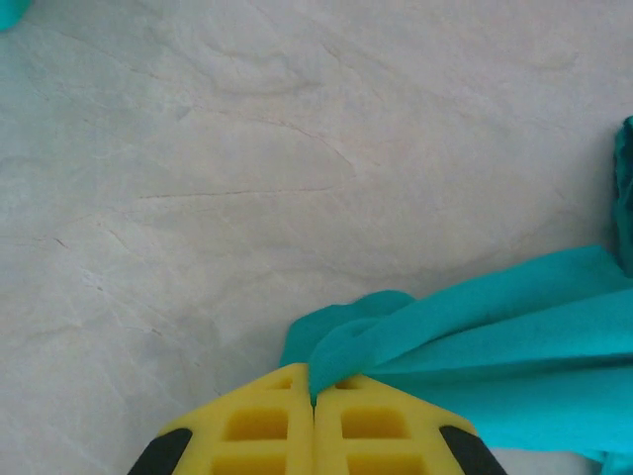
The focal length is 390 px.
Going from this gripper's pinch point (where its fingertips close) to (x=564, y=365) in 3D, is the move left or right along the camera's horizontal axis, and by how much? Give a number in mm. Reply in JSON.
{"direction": "right", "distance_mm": 121}

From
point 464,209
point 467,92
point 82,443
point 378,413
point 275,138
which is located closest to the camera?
point 378,413

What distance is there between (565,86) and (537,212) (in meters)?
0.122

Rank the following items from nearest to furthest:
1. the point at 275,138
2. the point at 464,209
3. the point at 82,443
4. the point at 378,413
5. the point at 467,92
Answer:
the point at 378,413
the point at 82,443
the point at 275,138
the point at 464,209
the point at 467,92

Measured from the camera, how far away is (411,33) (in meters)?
0.271

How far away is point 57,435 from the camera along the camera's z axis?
157 mm

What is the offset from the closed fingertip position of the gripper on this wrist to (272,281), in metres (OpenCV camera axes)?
(-0.020, -0.013, 0.106)

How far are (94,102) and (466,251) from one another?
22.4 centimetres

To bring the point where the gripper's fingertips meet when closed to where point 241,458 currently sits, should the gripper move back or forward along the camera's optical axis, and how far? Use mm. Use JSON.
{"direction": "back", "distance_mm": 35}

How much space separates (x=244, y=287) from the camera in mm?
194

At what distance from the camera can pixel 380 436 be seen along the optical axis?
0.236ft

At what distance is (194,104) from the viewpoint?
0.210 meters

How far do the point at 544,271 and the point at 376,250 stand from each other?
0.107 metres

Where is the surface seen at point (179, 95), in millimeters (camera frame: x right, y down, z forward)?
(-71, -77, 209)

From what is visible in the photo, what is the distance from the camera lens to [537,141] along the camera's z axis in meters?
0.282

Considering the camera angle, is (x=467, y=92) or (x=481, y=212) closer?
(x=481, y=212)

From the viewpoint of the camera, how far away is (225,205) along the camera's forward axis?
0.201m

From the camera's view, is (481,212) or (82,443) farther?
(481,212)

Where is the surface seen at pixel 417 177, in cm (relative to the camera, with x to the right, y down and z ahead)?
(6.7, -3.8, 24.2)

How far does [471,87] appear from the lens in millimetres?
276

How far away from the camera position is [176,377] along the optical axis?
0.574ft

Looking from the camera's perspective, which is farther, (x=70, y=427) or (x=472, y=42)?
(x=472, y=42)

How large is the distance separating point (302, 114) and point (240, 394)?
0.609ft

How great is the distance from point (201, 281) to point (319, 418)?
0.135 meters

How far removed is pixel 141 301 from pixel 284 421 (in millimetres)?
131

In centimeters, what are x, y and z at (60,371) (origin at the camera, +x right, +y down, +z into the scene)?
(-10.6, 5.6, 16.2)

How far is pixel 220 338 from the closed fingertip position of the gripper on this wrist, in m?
0.102
